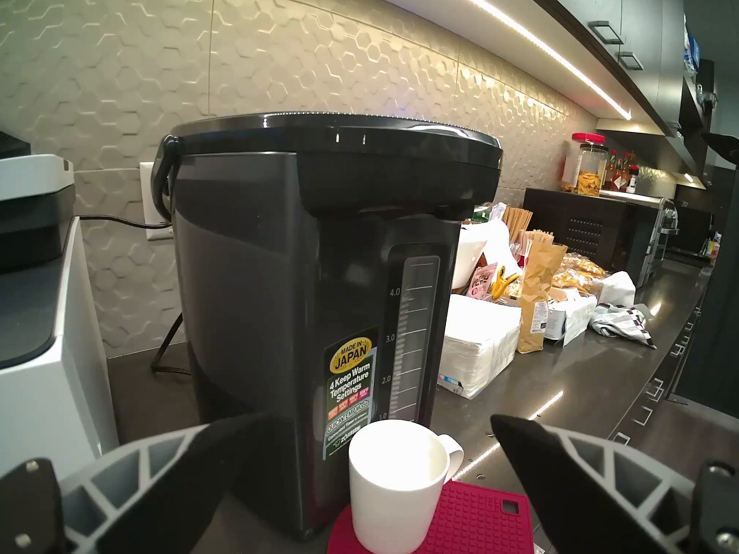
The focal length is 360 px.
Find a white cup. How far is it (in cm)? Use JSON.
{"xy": [394, 493], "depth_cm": 24.8}
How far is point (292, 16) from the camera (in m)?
0.544
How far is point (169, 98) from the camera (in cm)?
48.3
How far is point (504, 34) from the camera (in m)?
0.739
